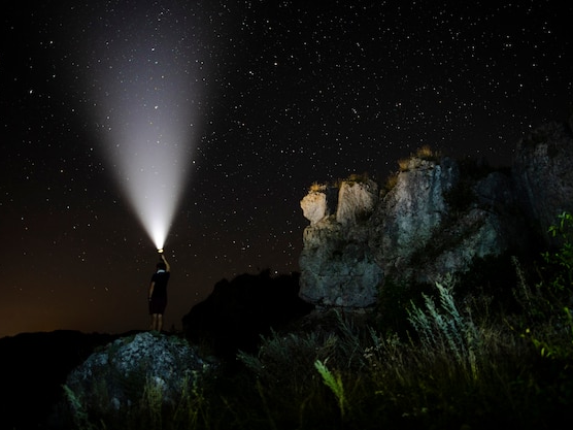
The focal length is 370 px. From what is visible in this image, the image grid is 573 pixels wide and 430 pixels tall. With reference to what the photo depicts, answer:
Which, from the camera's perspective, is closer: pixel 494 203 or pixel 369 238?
pixel 494 203

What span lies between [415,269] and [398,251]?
1696 mm

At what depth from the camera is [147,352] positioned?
12.3 m

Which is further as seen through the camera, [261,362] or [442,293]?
[261,362]

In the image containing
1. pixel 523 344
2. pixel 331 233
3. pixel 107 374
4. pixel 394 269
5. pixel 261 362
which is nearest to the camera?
pixel 523 344

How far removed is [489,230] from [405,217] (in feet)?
13.4

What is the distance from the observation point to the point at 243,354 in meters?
8.76

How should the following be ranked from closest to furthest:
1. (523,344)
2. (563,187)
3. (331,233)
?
(523,344) → (563,187) → (331,233)

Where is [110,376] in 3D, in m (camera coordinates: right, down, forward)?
(-5.39, 4.97, 11.57)

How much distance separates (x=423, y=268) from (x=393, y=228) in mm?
2969

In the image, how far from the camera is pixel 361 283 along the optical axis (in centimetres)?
2024

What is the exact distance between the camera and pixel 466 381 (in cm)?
426

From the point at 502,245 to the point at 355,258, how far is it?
7.64 meters

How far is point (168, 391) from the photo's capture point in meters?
10.8

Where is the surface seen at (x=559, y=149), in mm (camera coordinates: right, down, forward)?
(11126, -2687, 14918)

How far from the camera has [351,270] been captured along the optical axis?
2069cm

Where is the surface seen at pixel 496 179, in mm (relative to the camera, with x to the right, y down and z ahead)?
(9763, -1627, 17075)

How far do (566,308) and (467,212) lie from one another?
14.4 m

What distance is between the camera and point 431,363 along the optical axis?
493cm

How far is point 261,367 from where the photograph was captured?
841cm

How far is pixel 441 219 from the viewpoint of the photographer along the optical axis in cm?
1764

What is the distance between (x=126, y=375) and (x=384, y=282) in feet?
39.2

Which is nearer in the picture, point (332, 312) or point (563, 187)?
point (563, 187)
